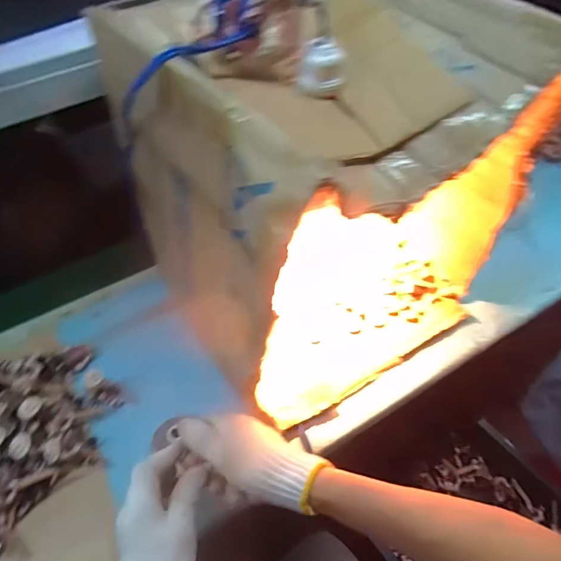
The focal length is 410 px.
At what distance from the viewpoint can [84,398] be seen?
555mm

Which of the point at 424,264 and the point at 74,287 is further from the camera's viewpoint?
the point at 74,287

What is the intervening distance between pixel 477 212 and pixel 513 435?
470mm

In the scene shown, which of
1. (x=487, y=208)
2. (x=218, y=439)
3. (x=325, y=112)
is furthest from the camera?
(x=487, y=208)

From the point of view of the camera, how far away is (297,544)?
0.630 m

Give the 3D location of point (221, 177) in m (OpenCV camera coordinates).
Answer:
(-0.054, -0.090, 0.369)

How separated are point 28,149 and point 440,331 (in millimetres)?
842

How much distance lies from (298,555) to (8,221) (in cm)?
83.5

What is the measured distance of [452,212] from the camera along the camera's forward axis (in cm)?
65.1

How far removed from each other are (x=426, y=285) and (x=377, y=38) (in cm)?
36.3

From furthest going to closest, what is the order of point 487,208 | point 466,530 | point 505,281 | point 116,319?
point 505,281 > point 116,319 > point 487,208 > point 466,530

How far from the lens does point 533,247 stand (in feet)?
2.532

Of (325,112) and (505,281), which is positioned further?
(505,281)

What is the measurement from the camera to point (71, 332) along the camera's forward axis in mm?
640

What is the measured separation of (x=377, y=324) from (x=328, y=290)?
9.2 centimetres

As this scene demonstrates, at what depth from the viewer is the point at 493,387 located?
0.836 meters

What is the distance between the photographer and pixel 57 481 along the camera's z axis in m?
0.488

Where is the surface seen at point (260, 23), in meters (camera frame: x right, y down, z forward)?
(-0.022, -0.244, 0.410)

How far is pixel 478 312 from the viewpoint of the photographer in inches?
26.35

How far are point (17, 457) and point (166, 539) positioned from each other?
0.246 m

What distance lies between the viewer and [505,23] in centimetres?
43.4

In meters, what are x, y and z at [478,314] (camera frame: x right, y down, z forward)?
(0.304, 0.057, 0.669)
